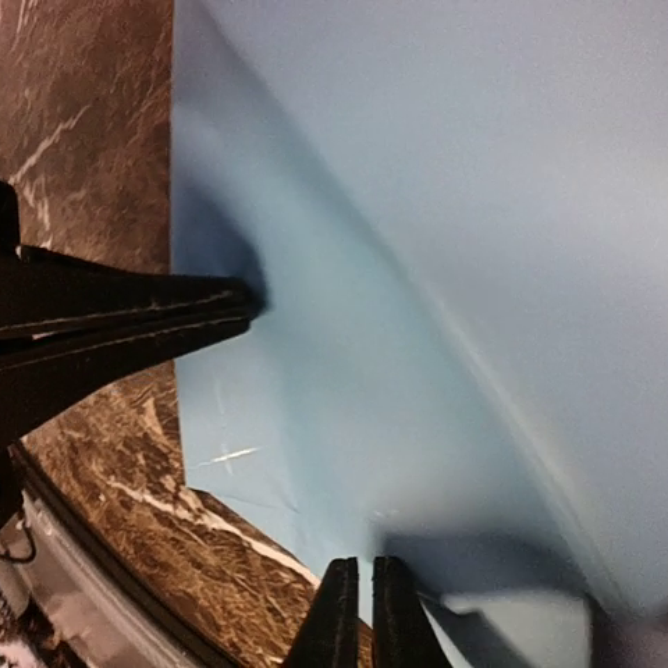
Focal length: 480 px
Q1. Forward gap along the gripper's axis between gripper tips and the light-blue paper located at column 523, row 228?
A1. 13 millimetres

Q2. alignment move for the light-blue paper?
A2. 26 millimetres to the right, 71 millimetres up

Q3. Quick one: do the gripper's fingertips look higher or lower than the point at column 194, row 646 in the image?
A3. higher

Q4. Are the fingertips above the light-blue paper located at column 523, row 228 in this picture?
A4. no

